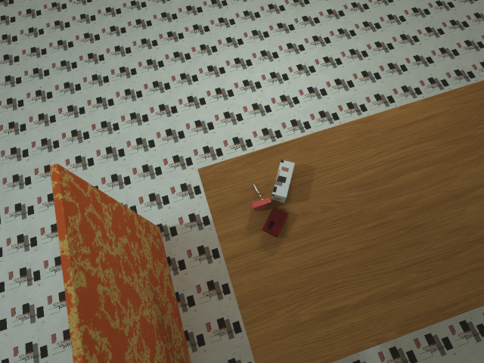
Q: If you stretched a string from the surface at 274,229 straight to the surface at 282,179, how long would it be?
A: Approximately 16 cm.
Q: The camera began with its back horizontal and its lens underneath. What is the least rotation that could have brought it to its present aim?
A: Approximately 19°.
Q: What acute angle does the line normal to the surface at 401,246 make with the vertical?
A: Approximately 0°.
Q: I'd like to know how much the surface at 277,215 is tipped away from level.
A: Approximately 0°.
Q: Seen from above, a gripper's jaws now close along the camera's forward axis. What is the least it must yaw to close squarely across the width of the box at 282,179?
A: Approximately 74°.
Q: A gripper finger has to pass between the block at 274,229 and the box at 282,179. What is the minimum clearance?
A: Approximately 3 cm.
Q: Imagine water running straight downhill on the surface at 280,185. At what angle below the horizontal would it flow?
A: Approximately 0°.
